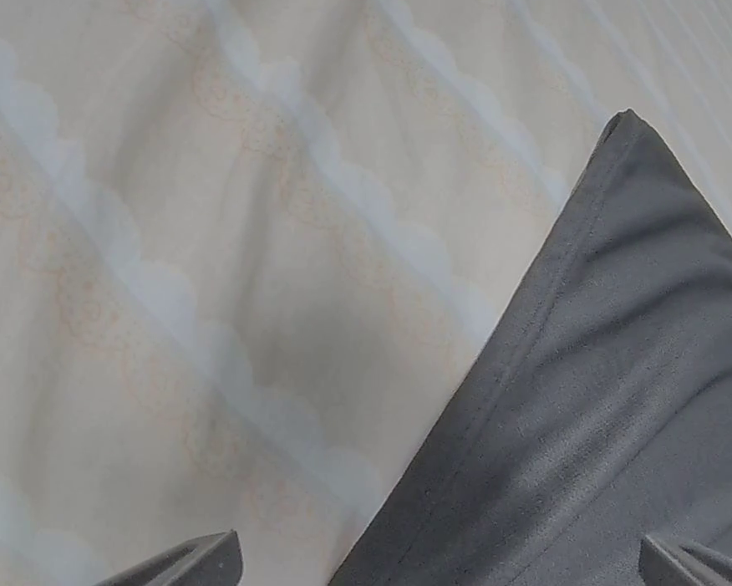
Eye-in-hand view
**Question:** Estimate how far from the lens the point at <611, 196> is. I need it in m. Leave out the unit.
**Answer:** 0.192

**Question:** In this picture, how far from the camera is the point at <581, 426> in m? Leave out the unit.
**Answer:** 0.159

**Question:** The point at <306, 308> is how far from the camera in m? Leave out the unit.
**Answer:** 0.135

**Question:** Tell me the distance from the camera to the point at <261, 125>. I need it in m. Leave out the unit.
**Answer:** 0.141

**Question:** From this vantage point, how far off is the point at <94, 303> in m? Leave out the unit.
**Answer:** 0.113

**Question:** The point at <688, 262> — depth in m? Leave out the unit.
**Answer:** 0.204

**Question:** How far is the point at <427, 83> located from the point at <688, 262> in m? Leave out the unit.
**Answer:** 0.173

